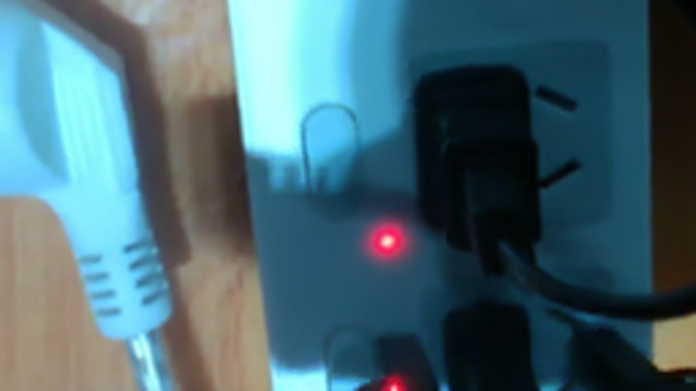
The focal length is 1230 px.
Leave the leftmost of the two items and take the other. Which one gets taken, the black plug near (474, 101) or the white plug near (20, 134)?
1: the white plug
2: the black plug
2
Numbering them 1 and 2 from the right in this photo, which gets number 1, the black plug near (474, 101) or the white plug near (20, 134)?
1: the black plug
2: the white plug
1
